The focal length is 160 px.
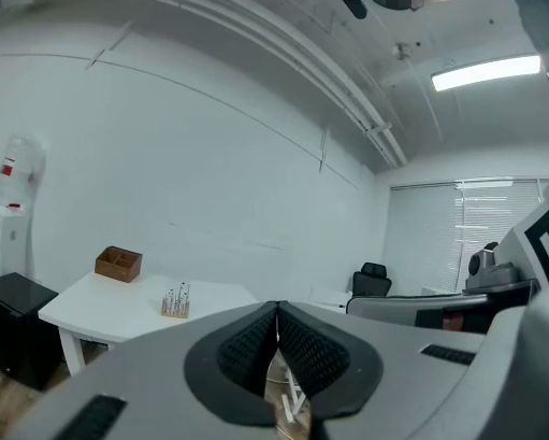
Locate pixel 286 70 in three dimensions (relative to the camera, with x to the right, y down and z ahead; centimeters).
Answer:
(13.8, -182.2, 156.1)

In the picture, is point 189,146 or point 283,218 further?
point 283,218

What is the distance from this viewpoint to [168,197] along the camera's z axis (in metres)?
1.014

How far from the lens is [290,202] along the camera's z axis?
5.110ft

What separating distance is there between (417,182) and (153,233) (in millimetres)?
3117

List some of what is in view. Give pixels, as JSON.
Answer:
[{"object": "box", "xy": [118, 263]}]

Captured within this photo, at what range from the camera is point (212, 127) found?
1.154m

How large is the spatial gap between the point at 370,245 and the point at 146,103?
3.068 metres

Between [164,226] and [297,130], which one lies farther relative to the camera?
[297,130]

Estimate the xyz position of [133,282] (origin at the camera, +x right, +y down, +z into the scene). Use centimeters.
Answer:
(-68.9, 30.4, 62.0)

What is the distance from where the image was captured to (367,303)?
98 mm

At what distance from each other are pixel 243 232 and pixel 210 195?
1.306 ft

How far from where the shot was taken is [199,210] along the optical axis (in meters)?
1.129

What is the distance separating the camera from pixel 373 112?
145.1 centimetres

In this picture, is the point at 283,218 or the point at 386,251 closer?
the point at 283,218

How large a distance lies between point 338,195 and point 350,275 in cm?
115.7

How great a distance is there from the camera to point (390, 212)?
2.153 m

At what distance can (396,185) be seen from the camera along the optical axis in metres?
2.132
